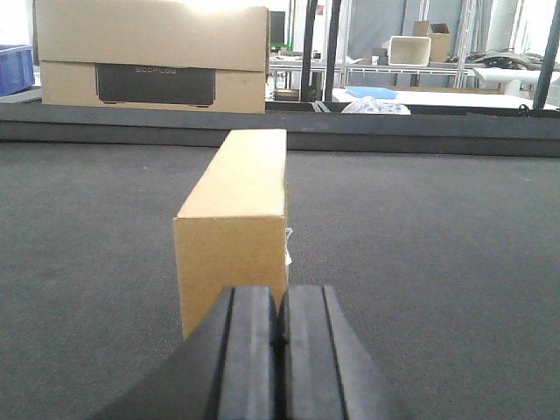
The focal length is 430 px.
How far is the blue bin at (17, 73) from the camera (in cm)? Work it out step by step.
Real span ≈ 16.6 cm
Endpoints: (17, 45), (17, 91)
Apparent span = 91 - 45 = 46 px
Distance from the camera = focal length · real span / apparent span = 430 · 16.6 / 46 = 155.2 cm
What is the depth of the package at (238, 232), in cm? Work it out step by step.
Real span ≈ 5.1 cm
Endpoints: (174, 233), (285, 232)
Apparent span = √((285 - 174)² + (233 - 232)²) = 111 px
Distance from the camera = focal length · real span / apparent span = 430 · 5.1 / 111 = 19.8 cm
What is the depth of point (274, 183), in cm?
24.4
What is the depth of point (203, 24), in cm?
87.9
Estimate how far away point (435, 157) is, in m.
0.92
